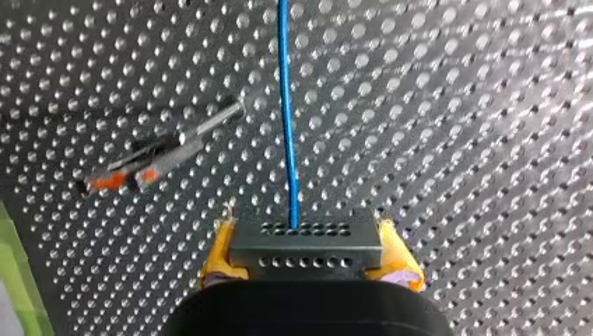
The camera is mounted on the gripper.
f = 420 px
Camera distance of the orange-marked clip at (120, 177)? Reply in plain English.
I'd say 17.8 centimeters.
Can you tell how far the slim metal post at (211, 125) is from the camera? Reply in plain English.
I'd say 27.2 centimeters.
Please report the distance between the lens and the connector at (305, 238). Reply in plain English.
The connector at (305, 238) sits about 11.5 centimeters away.
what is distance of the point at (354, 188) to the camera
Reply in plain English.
The depth is 33.3 centimeters.
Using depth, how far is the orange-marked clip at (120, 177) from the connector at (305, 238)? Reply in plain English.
10.0 centimeters
